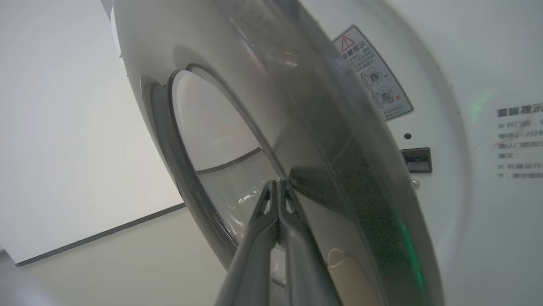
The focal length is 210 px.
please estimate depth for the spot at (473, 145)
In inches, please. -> Approx. 4.2 inches
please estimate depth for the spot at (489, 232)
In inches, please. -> Approx. 4.6 inches
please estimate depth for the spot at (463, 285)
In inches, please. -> Approx. 5.5 inches
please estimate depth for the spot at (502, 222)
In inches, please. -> Approx. 4.4 inches
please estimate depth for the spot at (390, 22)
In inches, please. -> Approx. 4.4 inches
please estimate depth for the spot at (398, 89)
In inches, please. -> Approx. 5.0 inches
